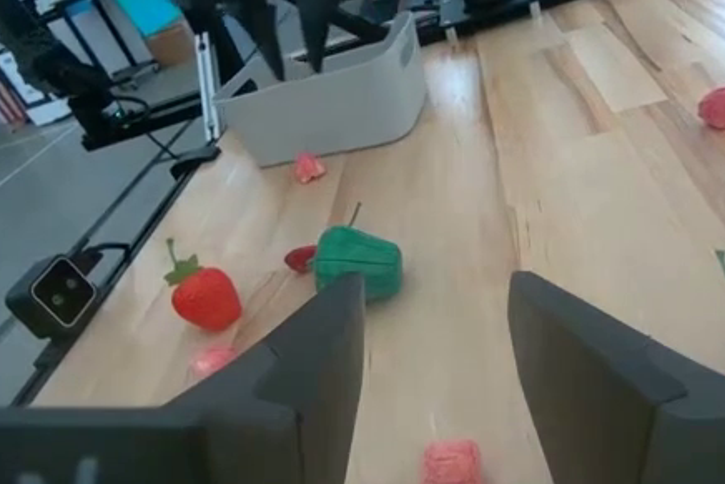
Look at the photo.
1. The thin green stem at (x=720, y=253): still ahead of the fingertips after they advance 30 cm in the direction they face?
no
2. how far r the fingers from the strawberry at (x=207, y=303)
11.0 in
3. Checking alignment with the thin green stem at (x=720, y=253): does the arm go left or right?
right
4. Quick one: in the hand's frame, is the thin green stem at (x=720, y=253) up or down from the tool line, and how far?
down 2.5 in
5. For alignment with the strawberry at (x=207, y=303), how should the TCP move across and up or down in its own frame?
left 5.2 in, then down 5.2 in
